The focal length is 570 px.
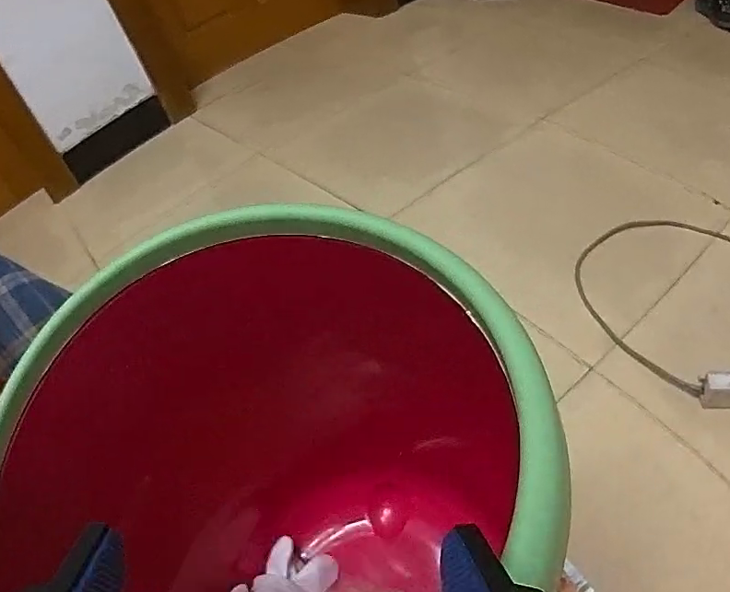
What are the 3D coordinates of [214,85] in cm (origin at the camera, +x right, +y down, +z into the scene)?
(-50.5, -76.2, 187.7)

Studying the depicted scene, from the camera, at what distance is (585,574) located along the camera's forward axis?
0.57 meters

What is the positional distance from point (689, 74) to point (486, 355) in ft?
5.17

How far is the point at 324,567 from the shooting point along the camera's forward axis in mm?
357

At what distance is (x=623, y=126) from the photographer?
118.2cm

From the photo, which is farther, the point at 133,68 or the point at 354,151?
the point at 133,68

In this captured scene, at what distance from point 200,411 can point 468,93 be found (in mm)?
1313

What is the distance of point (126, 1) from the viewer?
4.719ft

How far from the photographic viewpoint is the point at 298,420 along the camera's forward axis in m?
0.33

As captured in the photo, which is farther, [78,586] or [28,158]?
[28,158]

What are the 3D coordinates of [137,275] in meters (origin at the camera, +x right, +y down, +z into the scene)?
(-0.105, -0.012, 0.253)

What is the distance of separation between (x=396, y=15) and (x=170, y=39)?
2.694ft

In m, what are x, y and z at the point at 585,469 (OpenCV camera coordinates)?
(0.289, 0.210, 0.670)

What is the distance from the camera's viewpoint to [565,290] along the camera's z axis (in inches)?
34.95

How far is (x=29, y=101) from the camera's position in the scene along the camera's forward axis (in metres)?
1.40

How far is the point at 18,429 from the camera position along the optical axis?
22.7cm

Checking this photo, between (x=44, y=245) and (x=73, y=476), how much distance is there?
1.41 m

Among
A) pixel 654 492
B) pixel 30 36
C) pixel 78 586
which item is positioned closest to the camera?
pixel 78 586

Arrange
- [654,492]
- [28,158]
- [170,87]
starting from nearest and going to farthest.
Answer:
1. [654,492]
2. [28,158]
3. [170,87]

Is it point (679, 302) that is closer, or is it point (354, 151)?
point (679, 302)

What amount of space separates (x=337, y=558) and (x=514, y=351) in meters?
0.27

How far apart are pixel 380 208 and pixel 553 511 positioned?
3.423 ft

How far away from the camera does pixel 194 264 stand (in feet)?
0.84
